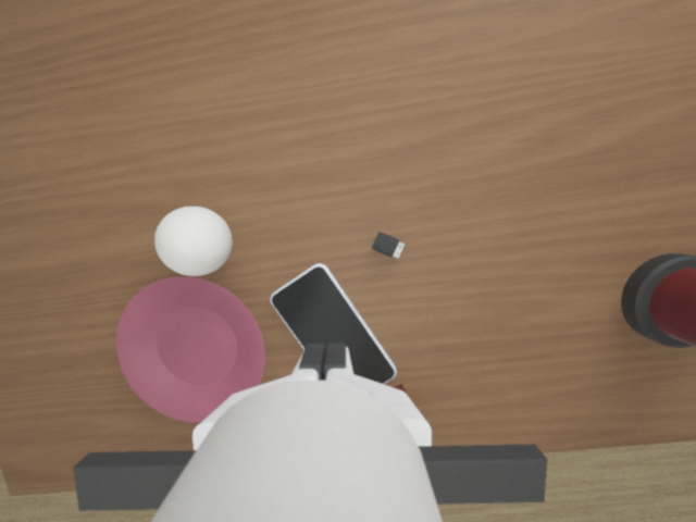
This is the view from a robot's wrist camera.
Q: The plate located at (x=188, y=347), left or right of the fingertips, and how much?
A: Left by 169 millimeters.
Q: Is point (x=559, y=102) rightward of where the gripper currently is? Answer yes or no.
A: Yes.
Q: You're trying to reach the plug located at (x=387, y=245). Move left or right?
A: Right.
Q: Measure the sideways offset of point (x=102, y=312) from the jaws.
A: Left by 269 millimeters.
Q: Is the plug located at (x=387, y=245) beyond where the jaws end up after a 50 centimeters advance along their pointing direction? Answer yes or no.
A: No.
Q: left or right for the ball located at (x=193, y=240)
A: Left.
